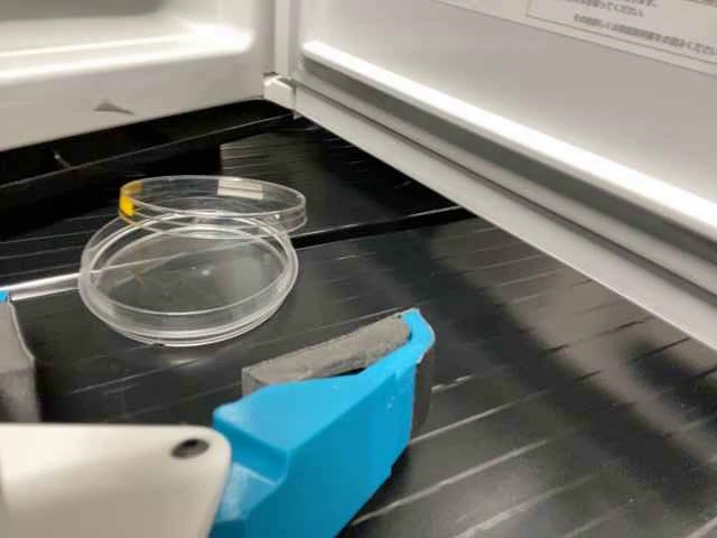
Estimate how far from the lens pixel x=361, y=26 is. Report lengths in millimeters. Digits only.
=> 278
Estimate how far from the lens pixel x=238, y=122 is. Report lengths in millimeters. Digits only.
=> 358
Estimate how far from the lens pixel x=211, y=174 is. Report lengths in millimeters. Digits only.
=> 350
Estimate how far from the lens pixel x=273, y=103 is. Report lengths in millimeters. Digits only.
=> 382
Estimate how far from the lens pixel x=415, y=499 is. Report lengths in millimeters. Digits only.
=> 166
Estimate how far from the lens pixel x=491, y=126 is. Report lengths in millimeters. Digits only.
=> 218
